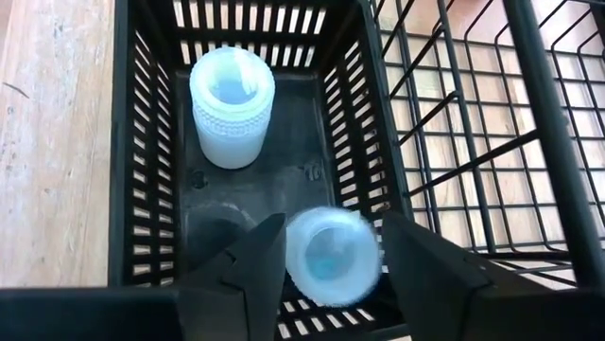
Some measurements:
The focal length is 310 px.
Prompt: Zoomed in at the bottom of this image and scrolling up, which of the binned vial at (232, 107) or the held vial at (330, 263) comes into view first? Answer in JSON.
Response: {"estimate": "the held vial"}

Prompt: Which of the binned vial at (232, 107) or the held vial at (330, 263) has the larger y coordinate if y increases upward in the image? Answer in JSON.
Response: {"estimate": "the binned vial"}

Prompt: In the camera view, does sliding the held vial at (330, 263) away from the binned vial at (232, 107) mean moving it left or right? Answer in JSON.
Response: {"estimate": "right"}

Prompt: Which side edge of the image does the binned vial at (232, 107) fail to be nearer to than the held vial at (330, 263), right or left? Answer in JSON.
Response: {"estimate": "right"}

